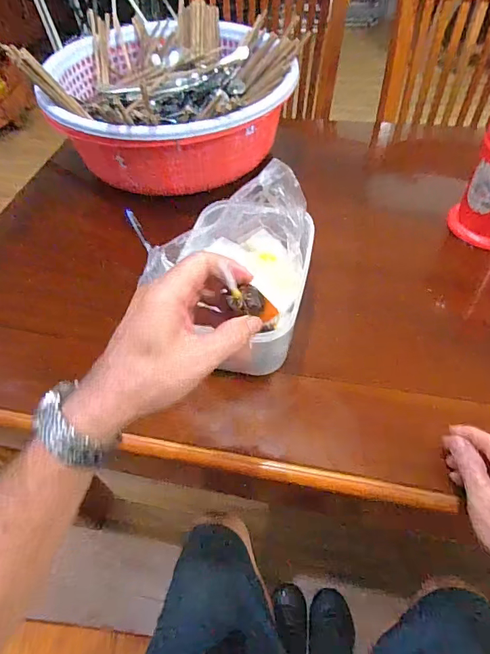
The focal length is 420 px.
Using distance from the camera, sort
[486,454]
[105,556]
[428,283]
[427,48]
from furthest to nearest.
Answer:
[428,283]
[105,556]
[427,48]
[486,454]

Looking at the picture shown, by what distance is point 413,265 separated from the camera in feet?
3.999

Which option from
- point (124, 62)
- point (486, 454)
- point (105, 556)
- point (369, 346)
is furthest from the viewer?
point (369, 346)

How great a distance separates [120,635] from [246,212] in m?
0.615

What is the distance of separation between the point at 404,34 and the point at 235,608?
1138 mm

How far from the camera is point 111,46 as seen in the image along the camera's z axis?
81.8 centimetres

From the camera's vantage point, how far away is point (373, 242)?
1263 millimetres

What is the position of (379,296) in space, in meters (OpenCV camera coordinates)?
(0.416, -0.095, 1.310)

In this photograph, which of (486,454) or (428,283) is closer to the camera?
(486,454)

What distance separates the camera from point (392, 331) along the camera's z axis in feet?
4.272

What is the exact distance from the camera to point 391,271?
4.147 ft

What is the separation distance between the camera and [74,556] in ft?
3.269

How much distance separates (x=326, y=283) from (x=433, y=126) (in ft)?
1.781

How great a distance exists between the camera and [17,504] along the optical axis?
10.77 inches

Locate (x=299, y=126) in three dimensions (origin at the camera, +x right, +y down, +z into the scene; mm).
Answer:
(159, -582, 1231)

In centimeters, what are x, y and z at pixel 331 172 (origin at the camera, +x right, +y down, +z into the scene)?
(25.8, -45.6, 125.2)

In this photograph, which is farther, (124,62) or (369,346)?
(369,346)

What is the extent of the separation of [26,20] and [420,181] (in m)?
2.134

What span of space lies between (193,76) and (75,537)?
3.349 ft

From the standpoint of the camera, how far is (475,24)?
2.825 feet

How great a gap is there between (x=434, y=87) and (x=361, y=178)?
0.283 m

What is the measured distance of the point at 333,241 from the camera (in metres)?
1.345
